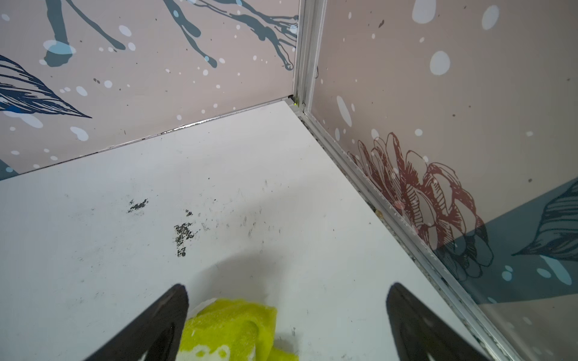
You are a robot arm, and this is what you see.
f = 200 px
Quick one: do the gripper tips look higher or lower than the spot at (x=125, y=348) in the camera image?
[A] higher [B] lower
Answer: [A] higher
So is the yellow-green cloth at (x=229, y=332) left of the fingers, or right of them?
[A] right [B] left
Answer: [B] left
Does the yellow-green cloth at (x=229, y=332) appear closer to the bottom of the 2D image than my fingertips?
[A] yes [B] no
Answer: [A] yes
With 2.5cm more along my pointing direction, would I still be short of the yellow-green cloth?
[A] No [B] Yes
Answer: [B] Yes
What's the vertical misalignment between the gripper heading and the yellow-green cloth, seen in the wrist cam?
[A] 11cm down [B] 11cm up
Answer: [A] 11cm down
